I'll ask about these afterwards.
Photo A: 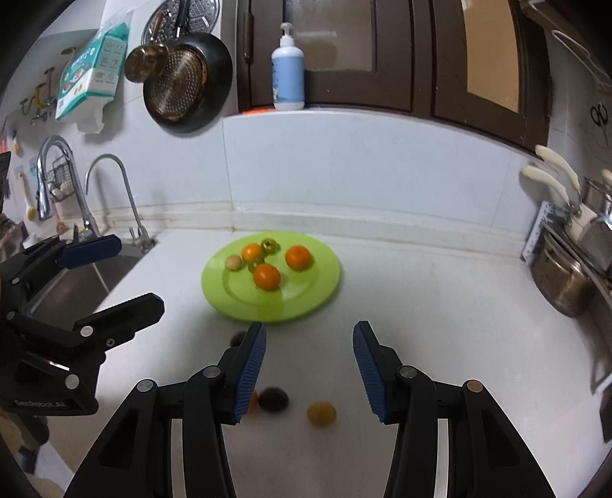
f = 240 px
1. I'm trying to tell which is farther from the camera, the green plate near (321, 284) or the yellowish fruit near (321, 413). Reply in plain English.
The green plate is the more distant one.
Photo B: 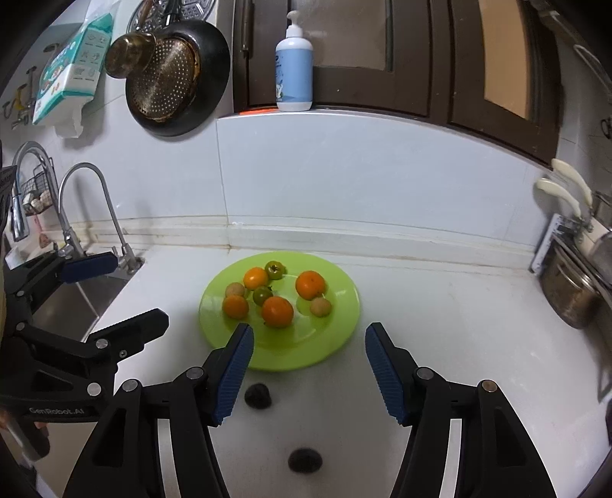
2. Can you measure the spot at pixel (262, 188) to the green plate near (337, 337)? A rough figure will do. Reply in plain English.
It comes to 27cm.
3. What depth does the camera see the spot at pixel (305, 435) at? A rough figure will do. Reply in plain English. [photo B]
About 19cm.
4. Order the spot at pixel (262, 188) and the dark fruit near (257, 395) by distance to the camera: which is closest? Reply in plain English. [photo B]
The dark fruit near (257, 395) is in front.
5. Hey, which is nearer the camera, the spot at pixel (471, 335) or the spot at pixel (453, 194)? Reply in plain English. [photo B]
The spot at pixel (471, 335) is in front.
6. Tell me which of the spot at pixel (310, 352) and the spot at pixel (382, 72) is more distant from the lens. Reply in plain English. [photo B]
The spot at pixel (382, 72) is deeper.
